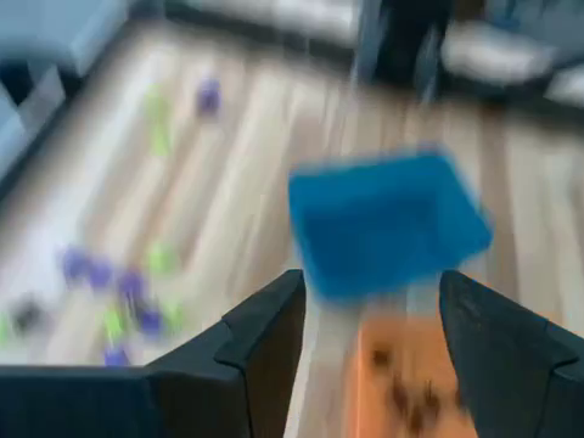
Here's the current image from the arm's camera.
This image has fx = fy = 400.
lateral move to align with the orange bin at x=402, y=377	5cm to the right
jaw tips to the orange bin at x=402, y=377 forward along the tool axis	20cm
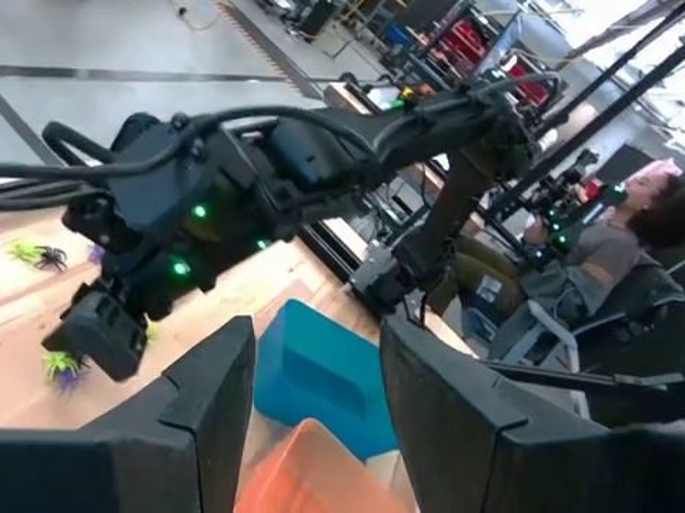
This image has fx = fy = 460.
lateral move to align with the black spider at x=53, y=257	24cm to the left
jaw tips to the black spider at x=53, y=257 forward along the tool axis	34cm
